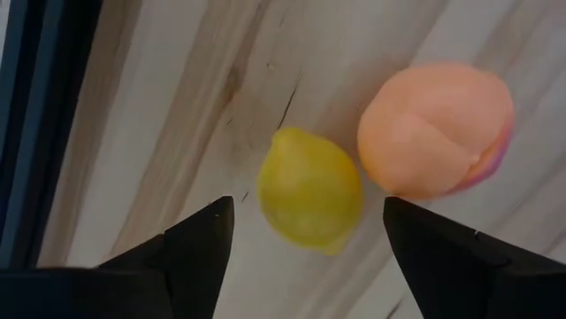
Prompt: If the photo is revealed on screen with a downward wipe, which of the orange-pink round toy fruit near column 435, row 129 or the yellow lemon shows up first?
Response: the orange-pink round toy fruit

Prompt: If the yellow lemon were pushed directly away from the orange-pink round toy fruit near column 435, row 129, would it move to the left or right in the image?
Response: left

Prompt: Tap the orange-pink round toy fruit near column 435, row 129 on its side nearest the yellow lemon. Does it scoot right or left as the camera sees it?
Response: right

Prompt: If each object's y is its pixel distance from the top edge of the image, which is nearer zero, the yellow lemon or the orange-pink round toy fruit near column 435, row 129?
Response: the orange-pink round toy fruit

